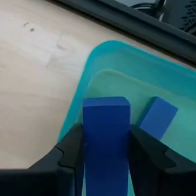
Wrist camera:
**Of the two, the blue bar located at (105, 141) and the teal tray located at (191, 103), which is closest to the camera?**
blue bar

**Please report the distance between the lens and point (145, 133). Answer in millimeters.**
92

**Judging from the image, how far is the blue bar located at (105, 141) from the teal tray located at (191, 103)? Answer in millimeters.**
145

